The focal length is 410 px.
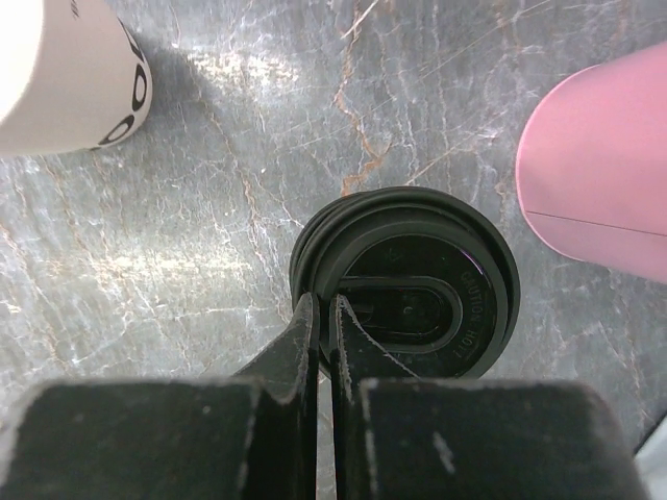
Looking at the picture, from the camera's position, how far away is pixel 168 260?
212mm

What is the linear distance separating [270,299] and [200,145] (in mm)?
87

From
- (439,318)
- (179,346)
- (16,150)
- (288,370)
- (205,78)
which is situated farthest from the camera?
(179,346)

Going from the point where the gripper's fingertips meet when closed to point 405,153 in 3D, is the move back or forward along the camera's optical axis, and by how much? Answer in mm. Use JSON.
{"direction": "forward", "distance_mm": 62}

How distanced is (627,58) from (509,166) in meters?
0.066

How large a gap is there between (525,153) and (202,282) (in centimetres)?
18.1

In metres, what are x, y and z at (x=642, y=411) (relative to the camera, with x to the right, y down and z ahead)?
(0.193, 0.100, 0.250)

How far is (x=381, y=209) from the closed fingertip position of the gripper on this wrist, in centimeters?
4.1

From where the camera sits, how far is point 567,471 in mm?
30

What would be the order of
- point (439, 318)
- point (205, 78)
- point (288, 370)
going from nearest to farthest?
point (288, 370) → point (439, 318) → point (205, 78)

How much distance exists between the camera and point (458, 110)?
8.24 inches

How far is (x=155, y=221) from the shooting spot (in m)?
0.208

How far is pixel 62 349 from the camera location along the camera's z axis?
0.710ft

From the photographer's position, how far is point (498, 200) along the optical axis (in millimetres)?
220

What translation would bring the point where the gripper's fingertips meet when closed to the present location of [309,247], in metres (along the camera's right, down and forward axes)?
(-0.007, -0.022, 0.007)

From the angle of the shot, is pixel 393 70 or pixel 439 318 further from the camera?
pixel 393 70

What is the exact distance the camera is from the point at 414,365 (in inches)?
5.90

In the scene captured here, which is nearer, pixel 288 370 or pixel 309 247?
pixel 288 370

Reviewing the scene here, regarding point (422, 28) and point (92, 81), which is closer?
point (92, 81)

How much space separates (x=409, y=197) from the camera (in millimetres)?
150

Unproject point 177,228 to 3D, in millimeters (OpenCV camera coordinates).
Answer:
(-79, -11, 210)

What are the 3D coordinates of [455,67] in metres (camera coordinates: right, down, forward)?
(0.063, -0.093, 0.205)

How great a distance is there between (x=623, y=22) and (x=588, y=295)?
0.146 metres

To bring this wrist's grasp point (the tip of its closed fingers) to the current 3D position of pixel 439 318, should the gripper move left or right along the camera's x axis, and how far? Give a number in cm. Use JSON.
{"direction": "right", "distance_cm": 4.3}

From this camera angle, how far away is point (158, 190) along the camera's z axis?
0.205 m

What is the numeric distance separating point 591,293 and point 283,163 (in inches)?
7.46

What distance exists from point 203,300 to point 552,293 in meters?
0.195
